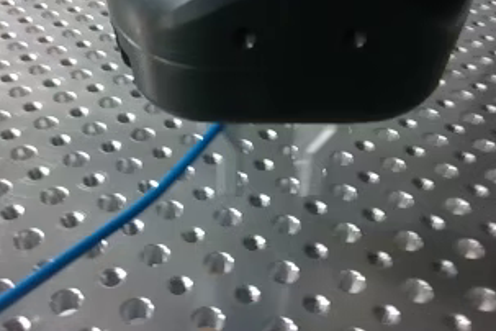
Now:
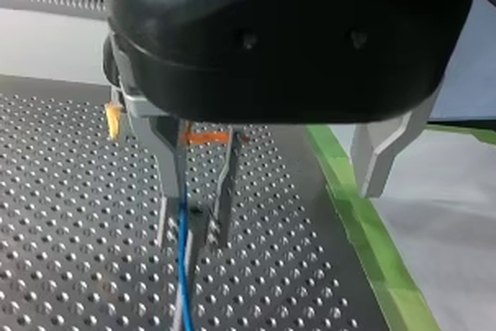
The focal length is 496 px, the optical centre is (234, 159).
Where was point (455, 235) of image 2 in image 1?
out of view
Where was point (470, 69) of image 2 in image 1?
out of view
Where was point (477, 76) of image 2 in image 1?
out of view
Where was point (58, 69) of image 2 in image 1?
out of view
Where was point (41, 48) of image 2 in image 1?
out of view
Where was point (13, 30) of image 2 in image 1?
out of view
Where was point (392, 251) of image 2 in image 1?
out of view
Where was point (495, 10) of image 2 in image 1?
out of view
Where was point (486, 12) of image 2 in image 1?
out of view
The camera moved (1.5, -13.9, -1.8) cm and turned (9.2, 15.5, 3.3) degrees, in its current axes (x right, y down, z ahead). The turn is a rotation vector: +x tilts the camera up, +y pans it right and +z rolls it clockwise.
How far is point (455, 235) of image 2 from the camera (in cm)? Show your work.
Match in image 1: out of view, so can't triangulate
Depth by eye ≈ 49.2 cm
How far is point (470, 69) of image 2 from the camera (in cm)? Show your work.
Match in image 1: out of view, so can't triangulate
Depth by eye ≈ 86.6 cm
